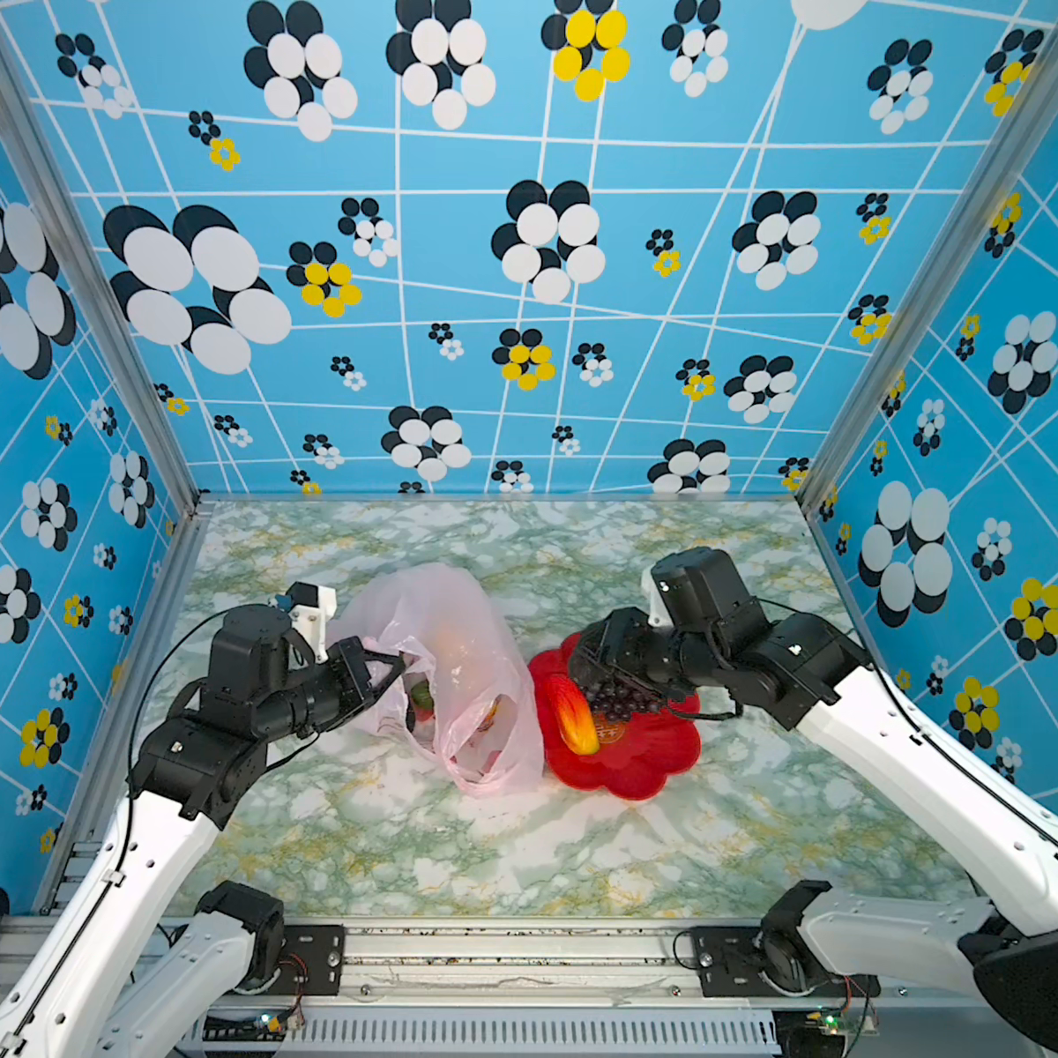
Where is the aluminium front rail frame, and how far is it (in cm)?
(411, 989), 74.0 cm
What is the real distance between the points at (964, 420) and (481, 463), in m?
0.729
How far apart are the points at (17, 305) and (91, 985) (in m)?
0.768
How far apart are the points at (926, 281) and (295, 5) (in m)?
0.889
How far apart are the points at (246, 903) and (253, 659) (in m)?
0.312
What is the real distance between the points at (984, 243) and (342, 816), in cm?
113.6
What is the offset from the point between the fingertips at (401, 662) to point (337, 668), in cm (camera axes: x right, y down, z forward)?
-5.5, -0.8, -8.7
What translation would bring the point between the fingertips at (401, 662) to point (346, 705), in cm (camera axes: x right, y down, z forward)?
-4.5, 2.7, -9.1
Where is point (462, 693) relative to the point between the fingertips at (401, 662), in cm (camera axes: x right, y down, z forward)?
6.8, 5.6, 10.5
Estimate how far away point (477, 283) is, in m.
0.958
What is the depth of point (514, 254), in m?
0.923
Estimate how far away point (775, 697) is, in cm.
49.8
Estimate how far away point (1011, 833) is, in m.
0.413
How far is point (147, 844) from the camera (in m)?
0.459
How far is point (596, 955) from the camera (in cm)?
76.9
